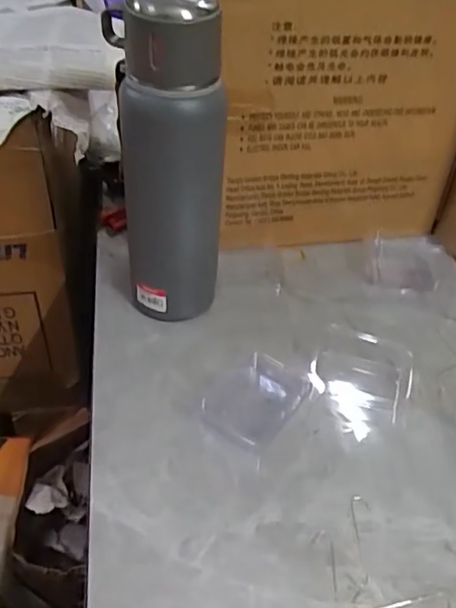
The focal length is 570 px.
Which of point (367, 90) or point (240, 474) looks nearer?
point (240, 474)

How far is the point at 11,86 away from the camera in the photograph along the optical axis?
55.4 centimetres

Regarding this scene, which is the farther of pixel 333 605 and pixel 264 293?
pixel 264 293

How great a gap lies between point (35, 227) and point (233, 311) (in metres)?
0.26

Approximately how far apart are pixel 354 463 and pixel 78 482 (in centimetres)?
45.8

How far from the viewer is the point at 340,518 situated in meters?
0.41

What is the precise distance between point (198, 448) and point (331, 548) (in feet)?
0.40

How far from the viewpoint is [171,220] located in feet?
1.63

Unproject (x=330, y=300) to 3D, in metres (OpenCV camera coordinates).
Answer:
(0.106, -0.003, 0.585)

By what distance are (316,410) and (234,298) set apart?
0.16m

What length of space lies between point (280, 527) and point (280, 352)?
16.6cm

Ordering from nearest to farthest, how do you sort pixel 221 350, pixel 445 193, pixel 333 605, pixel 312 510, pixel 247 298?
pixel 333 605, pixel 312 510, pixel 221 350, pixel 247 298, pixel 445 193

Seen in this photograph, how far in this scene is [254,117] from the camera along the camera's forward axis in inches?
21.03

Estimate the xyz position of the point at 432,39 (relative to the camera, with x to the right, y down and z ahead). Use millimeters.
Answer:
(189, -245, 520)

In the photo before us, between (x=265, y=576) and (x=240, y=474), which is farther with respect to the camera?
(x=240, y=474)

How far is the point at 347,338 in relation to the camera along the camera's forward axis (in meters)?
0.54

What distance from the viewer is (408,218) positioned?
65.5 cm

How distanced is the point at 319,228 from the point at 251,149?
5.32 inches

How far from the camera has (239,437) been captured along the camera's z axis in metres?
0.45

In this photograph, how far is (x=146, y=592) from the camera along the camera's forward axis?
0.36m

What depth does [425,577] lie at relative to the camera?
1.234 feet

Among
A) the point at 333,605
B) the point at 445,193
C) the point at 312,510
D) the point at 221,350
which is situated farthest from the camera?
the point at 445,193

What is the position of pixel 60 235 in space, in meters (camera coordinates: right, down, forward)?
(-0.196, -0.080, 0.670)
